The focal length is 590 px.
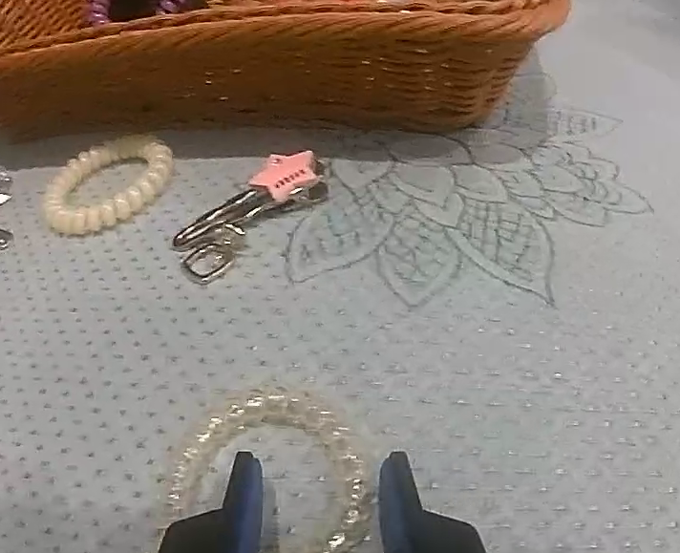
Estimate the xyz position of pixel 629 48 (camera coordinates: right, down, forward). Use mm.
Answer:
(170, -138, 300)

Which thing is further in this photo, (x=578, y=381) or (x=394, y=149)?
(x=394, y=149)

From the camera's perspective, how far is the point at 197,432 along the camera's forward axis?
146 millimetres

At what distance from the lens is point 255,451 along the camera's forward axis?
0.14m

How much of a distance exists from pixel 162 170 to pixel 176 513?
0.442 feet

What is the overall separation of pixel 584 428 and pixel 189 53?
0.17 m

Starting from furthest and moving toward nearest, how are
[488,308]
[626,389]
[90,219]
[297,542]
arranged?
[90,219], [488,308], [626,389], [297,542]

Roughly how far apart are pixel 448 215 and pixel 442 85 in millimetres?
49

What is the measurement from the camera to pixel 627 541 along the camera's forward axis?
0.379 ft

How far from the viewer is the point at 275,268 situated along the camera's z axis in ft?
0.60

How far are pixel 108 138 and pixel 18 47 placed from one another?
6.5 centimetres

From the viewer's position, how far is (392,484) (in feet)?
0.35

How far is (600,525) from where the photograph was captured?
0.393 ft

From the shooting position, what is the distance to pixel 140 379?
0.16m

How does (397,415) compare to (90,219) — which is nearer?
(397,415)

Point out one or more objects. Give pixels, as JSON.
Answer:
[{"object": "pale translucent coil bracelet", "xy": [269, 405]}]

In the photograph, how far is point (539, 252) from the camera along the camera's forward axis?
0.18 metres

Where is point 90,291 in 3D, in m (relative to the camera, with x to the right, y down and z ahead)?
(-0.084, 0.004, 0.187)
